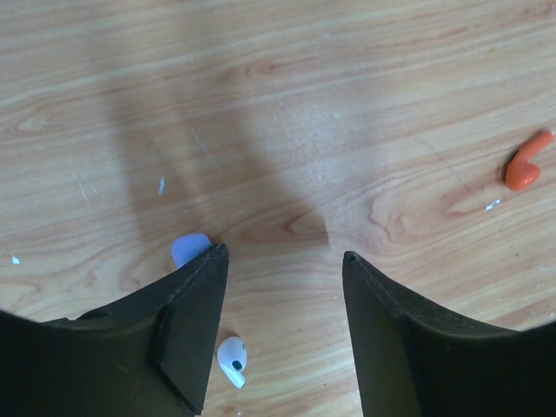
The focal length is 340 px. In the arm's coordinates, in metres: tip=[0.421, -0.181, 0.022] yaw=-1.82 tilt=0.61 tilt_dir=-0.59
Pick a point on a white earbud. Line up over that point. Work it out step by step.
White earbud: pixel (232, 352)
Going straight down, the gripper lands at: (277, 246)
Gap right in the picture ≈ -0.024 m
Gap up in the picture ≈ -0.049 m
Picture right, in the arm's axes = (cos(yaw), sin(yaw)) = (cos(-1.82), sin(-1.82)) = (-0.247, -0.969)
Picture up, in the arm's axes = (-sin(yaw), cos(yaw)) = (0.969, -0.247)
Move = gap right × picture right + gap up × picture up = -0.024 × (-0.247, -0.969) + (-0.049) × (0.969, -0.247) = (-0.042, 0.035) m
Goal = tip + move = (0.421, -0.181) + (-0.042, 0.035) = (0.379, -0.146) m
Length of the move = √((-0.042)² + 0.035²) = 0.055 m
Lined up before the move (within 0.02 m)? 0.055 ≥ 0.02, so no
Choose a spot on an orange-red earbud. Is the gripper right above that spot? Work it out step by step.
Orange-red earbud: pixel (522, 173)
Going straight down, the gripper lands at: (277, 246)
Gap right in the picture ≈ 0.120 m
Gap up in the picture ≈ 0.033 m
Picture right, in the arm's axes = (cos(yaw), sin(yaw)) = (cos(-1.82), sin(-1.82)) = (-0.247, -0.969)
Picture up, in the arm's axes = (-sin(yaw), cos(yaw)) = (0.969, -0.247)
Move = gap right × picture right + gap up × picture up = 0.120 × (-0.247, -0.969) + 0.033 × (0.969, -0.247) = (0.002, -0.124) m
Goal = tip + move = (0.421, -0.181) + (0.002, -0.124) = (0.423, -0.305) m
Length of the move = √(0.002² + (-0.124)²) = 0.124 m
Lined up (within 0.02 m)? 0.124 ≥ 0.02, so no
